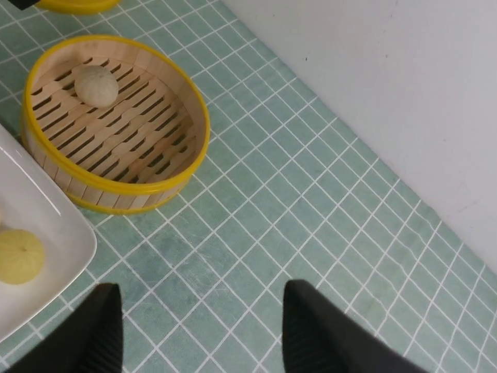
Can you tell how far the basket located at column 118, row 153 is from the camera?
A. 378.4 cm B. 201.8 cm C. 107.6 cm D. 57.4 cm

D

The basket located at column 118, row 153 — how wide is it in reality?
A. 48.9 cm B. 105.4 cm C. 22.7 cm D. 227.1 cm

C

